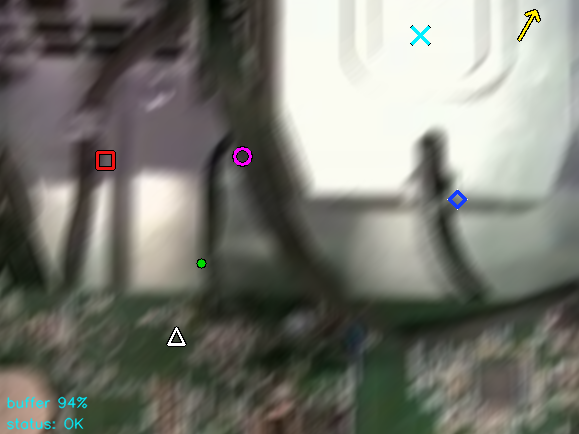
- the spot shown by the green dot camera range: 9 inches
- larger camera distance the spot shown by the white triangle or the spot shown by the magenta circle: The spot shown by the white triangle
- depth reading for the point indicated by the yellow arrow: 6 inches
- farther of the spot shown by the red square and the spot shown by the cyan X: The spot shown by the red square
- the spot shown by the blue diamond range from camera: 5 inches
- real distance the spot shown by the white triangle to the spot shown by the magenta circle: 3 inches
